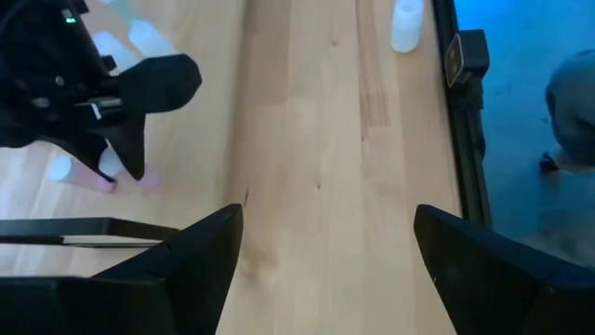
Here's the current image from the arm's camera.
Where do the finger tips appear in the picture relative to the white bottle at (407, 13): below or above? The finger tips appear below the white bottle at (407, 13) in the picture.
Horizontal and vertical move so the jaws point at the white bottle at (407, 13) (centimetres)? Just 10.5 cm right and 10.5 cm up.
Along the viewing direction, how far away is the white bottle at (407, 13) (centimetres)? Somewhere near 32.3 cm.
